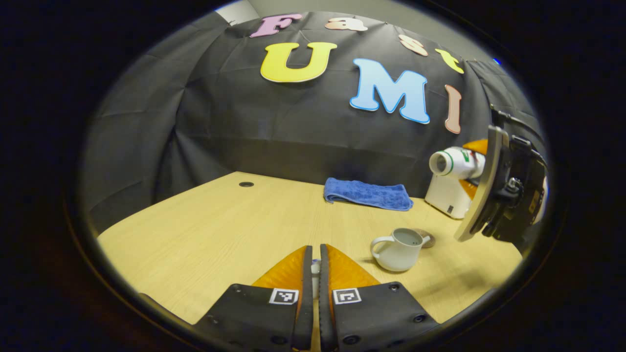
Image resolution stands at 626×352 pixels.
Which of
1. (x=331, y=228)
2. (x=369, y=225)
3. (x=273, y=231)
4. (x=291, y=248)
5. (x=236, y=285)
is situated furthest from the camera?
(x=369, y=225)

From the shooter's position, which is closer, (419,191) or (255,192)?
(255,192)

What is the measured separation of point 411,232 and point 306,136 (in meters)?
0.526

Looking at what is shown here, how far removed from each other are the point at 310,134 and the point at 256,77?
0.397 m

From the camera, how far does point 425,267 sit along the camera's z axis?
0.196m

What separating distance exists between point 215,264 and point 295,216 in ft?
0.771

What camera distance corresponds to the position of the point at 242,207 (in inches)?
14.86

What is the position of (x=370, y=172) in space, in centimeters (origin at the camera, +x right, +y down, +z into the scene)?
(23.7, -4.1, 62.5)

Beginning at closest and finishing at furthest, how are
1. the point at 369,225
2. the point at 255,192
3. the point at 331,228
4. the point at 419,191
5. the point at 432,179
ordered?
the point at 331,228 → the point at 369,225 → the point at 255,192 → the point at 432,179 → the point at 419,191

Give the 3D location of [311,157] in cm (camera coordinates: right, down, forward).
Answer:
(-1.0, -10.7, 62.8)

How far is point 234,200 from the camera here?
0.410 meters

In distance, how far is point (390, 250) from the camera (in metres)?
0.208

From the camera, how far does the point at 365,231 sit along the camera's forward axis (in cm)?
34.0

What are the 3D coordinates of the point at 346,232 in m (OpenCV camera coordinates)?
(0.073, 0.132, 0.328)

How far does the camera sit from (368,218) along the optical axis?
1.338 feet

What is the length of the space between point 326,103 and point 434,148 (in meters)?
0.549

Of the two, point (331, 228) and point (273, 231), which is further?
point (331, 228)

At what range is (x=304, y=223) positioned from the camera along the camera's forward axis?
351mm

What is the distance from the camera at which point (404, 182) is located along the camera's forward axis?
620 mm

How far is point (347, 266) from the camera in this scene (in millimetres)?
96

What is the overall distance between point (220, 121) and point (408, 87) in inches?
34.60

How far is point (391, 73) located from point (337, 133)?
1.507 ft

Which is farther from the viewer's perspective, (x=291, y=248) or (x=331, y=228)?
(x=331, y=228)
